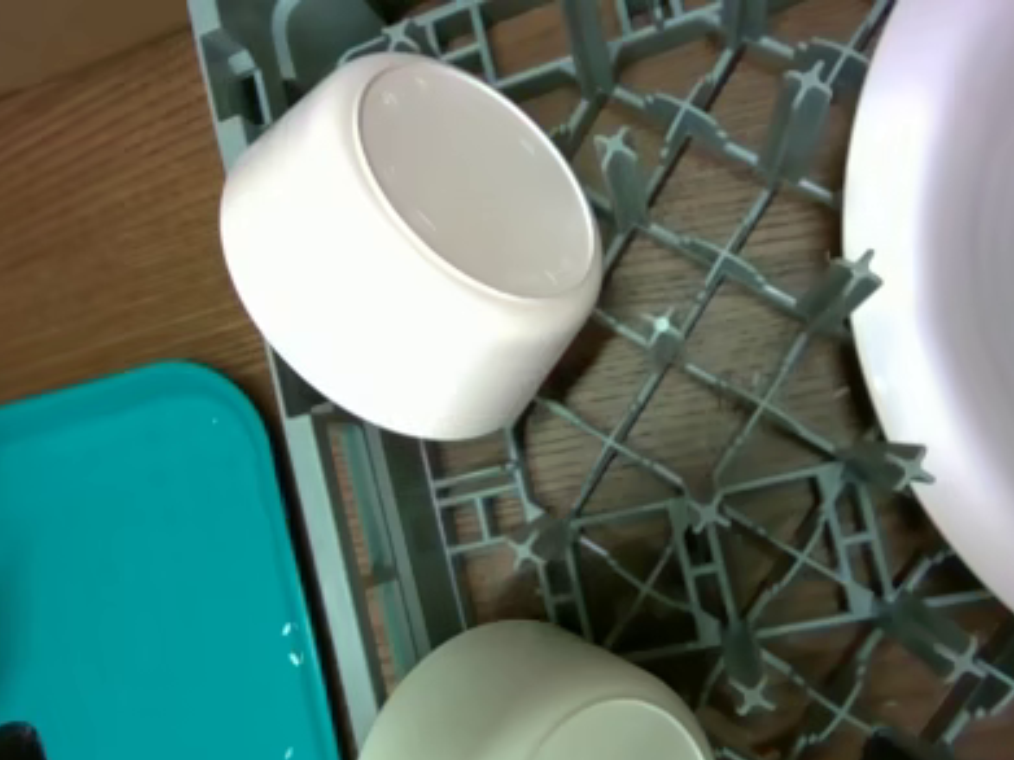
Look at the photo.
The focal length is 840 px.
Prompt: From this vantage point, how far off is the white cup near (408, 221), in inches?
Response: 8.2 inches

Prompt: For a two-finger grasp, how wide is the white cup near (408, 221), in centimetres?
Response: 9.9 centimetres

